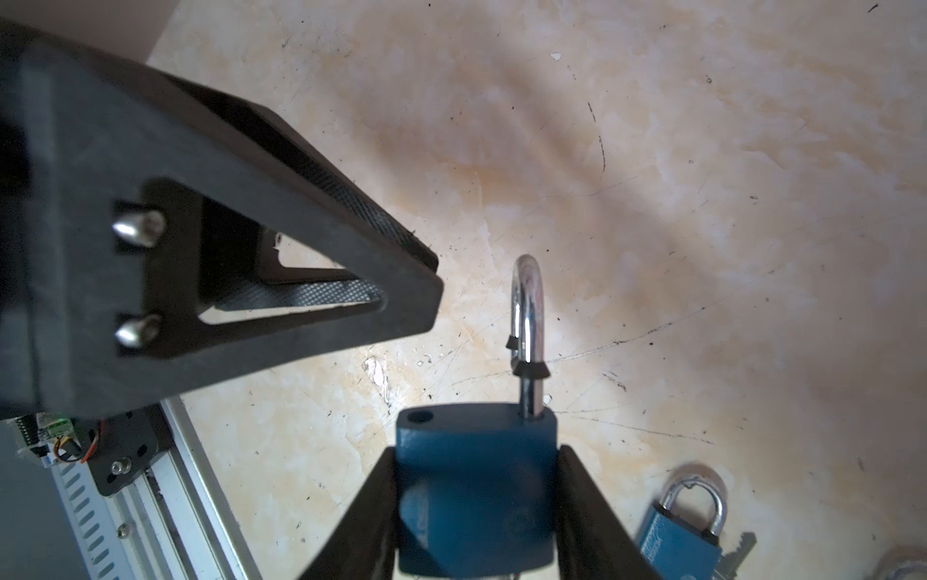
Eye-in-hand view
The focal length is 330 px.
Q1. In a horizontally flipped copy of this photo, which side would the blue padlock at (477, 501) be on compared with the key at (743, 551), right or left?
A1. right

Q2. With only the camera's flash as light, would the key at (743, 551) receive more flash light than the blue padlock at (477, 501)?
A2. no

Q3. If you guide a person sharing the camera's view toward the key at (743, 551) by clock directions, with 12 straight ahead, is it closer to 3 o'clock or 9 o'clock?
A3. 3 o'clock

